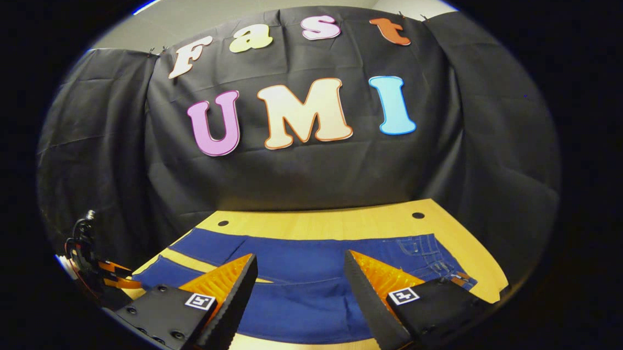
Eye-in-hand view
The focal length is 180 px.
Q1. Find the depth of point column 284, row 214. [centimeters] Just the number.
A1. 77.8

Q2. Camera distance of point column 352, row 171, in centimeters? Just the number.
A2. 72.1

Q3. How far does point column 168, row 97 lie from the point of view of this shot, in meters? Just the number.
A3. 0.639

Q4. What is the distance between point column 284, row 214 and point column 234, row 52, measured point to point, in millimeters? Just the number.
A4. 947

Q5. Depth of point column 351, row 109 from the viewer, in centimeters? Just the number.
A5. 65.8

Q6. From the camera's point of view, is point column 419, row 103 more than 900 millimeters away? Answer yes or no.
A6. no

